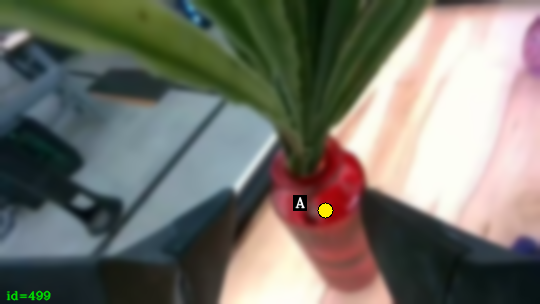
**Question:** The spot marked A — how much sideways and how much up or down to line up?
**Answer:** Move the gripper 1.5 cm right and 1.4 cm down.

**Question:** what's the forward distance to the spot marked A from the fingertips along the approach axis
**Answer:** Approximately 1.7 cm.

